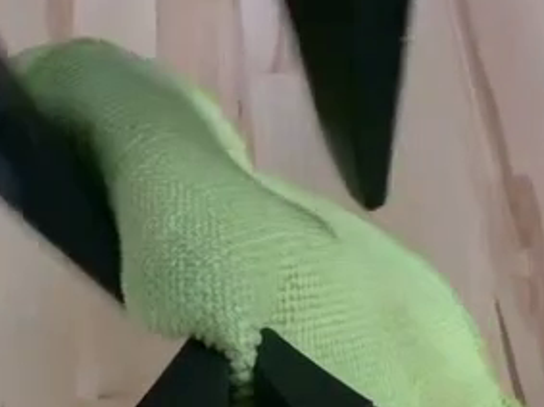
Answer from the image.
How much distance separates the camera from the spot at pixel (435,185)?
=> 0.273 m
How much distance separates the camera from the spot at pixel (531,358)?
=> 0.247 m
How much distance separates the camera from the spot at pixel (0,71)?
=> 0.104 m
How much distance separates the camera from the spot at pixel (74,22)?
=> 0.319 m
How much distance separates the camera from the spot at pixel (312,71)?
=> 0.133 m
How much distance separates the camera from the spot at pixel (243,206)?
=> 0.112 m
